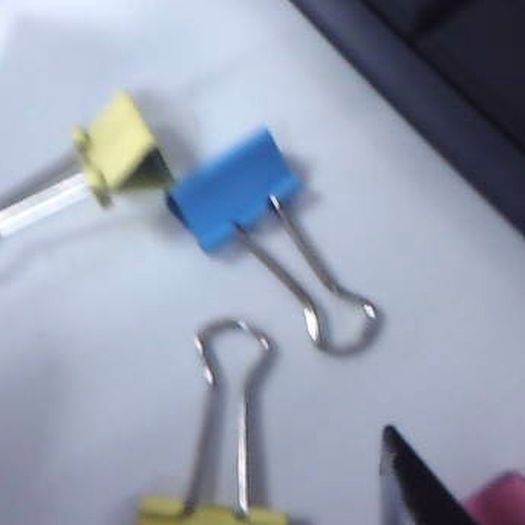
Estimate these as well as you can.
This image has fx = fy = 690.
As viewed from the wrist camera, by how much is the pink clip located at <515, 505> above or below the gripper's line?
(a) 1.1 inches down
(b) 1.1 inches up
(a)
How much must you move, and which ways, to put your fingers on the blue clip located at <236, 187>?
0.2 inches right; 0.1 inches up; 2.3 inches forward
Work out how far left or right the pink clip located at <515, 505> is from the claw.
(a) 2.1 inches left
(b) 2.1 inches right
(b)
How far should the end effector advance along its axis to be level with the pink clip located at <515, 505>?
0.3 inches
